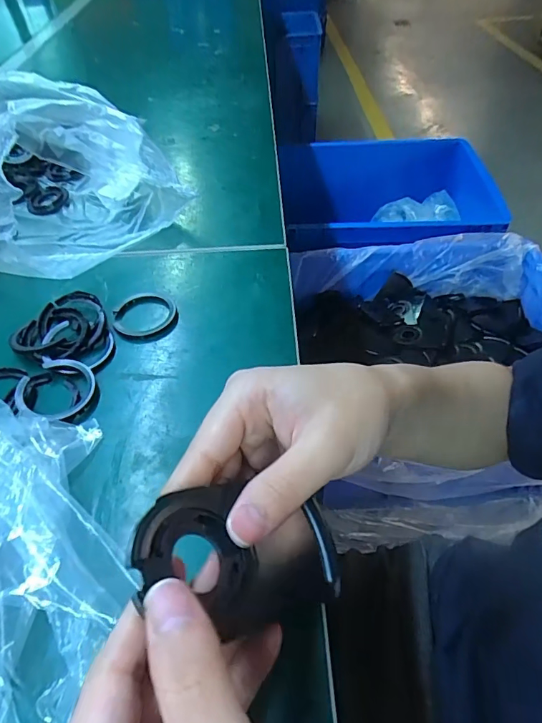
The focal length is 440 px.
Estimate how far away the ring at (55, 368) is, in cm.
30.0
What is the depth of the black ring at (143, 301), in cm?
35.0
